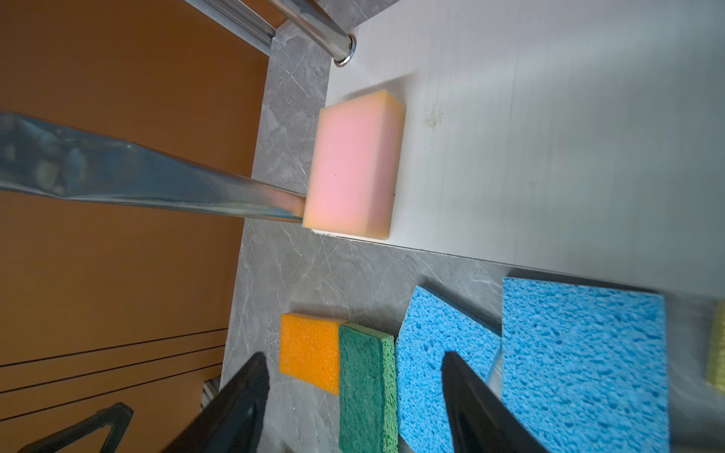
For the TCP to aim directly at the green sponge @ 368,387, the required in-plane correction is 1.6 centimeters to the right and 14.5 centimeters down.
In image space, the end effector points at the pink sponge @ 356,159 after moving up.
To grasp the orange sponge @ 308,335, the jaws have to slide left.
The off-center distance of the pink sponge @ 356,159 from the gripper centerline is 0.4 centimeters to the right.
Lining my fingers up with the blue sponge @ 585,342 takes a sideways move of 14.1 centimeters to the right.
The orange sponge @ 308,335 lies ahead of the gripper tips, along the gripper axis, by 15.8 centimeters.
Measured along the approach axis, the fingertips are short of the blue sponge @ 585,342 by 4.2 centimeters.
